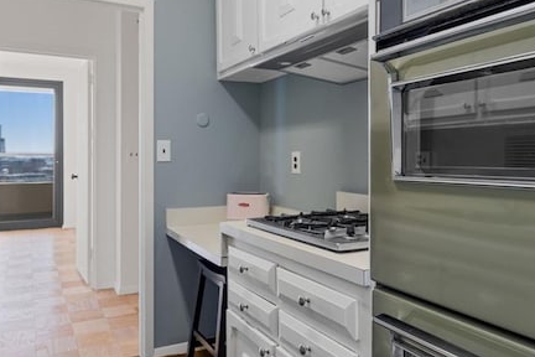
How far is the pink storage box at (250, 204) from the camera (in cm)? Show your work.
Endpoints: (226, 206), (269, 205)
True size ~ 24.3 cm
Size in pixels = sqrt((269 - 226)**2 + (206 - 205)**2) = 43 px
Focal length ~ 460 px
Distance from the camera = focal length * true size / size in pixels = 460 * 24.3 / 43 = 260.0 cm
